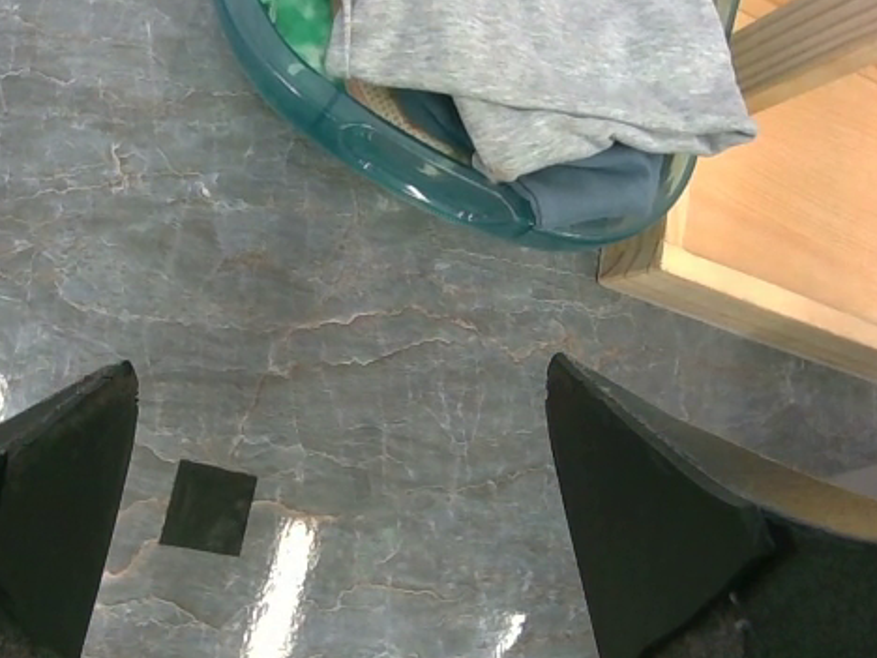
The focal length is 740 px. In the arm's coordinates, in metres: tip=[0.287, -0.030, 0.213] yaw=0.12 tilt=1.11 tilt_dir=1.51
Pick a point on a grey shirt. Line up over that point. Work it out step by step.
Grey shirt: pixel (486, 6)
Going straight down, the gripper lands at: (195, 413)
Error right in the picture ~ 0.095 m
Error up in the picture ~ 0.160 m
Picture right, in the arm's axes = (cos(yaw), sin(yaw)) = (cos(0.12), sin(0.12)) = (0.993, 0.120)
Picture up, in the arm's axes = (-sin(yaw), cos(yaw)) = (-0.120, 0.993)
Move = error right * picture right + error up * picture up = 0.095 * (0.993, 0.120) + 0.160 * (-0.120, 0.993) = (0.075, 0.170) m
New position = tip + move = (0.287, -0.030) + (0.075, 0.170) = (0.362, 0.140) m
Distance to move = sqrt(0.075**2 + 0.170**2) = 0.186 m
Already lined up (within 0.02 m)? 0.186 >= 0.02, so no
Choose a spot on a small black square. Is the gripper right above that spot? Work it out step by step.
Small black square: pixel (207, 507)
Going straight down, the gripper lands at: (195, 413)
Error right in the picture ~ 0.007 m
Error up in the picture ~ -0.042 m
Picture right, in the arm's axes = (cos(yaw), sin(yaw)) = (cos(0.12), sin(0.12)) = (0.993, 0.120)
Picture up, in the arm's axes = (-sin(yaw), cos(yaw)) = (-0.120, 0.993)
Move = error right * picture right + error up * picture up = 0.007 * (0.993, 0.120) + (-0.042) * (-0.120, 0.993) = (0.012, -0.041) m
New position = tip + move = (0.287, -0.030) + (0.012, -0.041) = (0.299, -0.071) m
Distance to move = sqrt(0.012**2 + (-0.041)**2) = 0.043 m
Lined up (within 0.02 m)? 0.043 >= 0.02, so no
